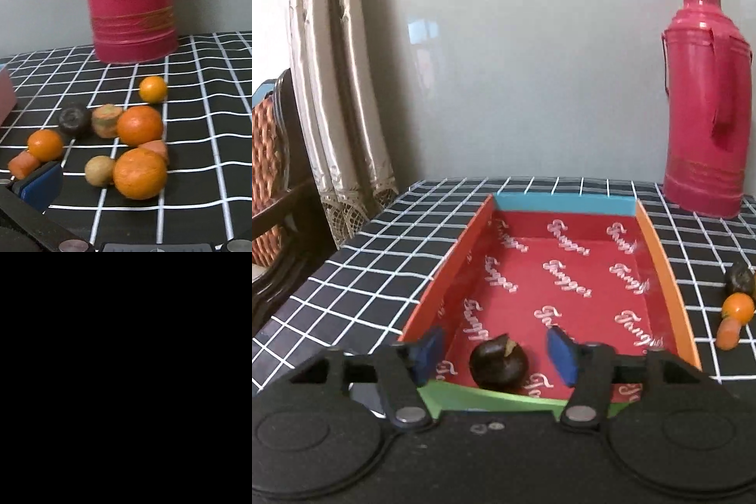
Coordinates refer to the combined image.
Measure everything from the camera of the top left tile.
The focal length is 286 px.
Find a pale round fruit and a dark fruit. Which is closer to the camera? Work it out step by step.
Pale round fruit: at (100, 170), depth ≈ 20.9 cm
Dark fruit: at (74, 118), depth ≈ 27.7 cm
Compare the depths: 20.9 < 27.7
Answer: pale round fruit
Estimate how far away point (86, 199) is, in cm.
20.7
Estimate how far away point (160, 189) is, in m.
0.197
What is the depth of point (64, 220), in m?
0.189
